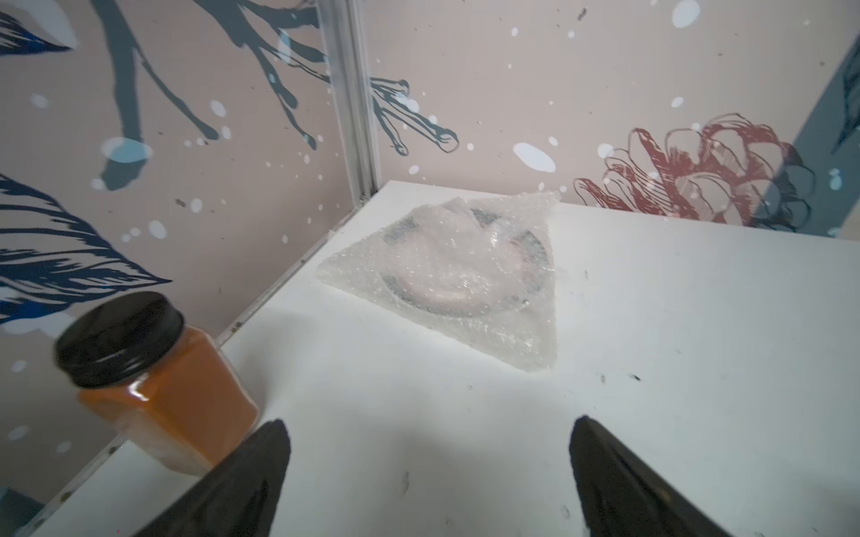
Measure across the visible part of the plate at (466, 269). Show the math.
Actual size ≈ 24.1 cm
Edge pixels: (321, 279), (554, 282)
Apparent size = sqrt((554 - 321)^2 + (282 - 279)^2) = 233 px
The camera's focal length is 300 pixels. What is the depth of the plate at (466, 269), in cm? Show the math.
Distance from the camera = focal length * actual size / apparent size = 300 * 24.1 / 233 = 31.0 cm
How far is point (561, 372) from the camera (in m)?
0.228
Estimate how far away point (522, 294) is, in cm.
29.1
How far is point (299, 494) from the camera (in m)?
0.175
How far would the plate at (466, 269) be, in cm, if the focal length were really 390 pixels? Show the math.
Distance from the camera = focal length * actual size / apparent size = 390 * 24.1 / 233 = 40.3 cm
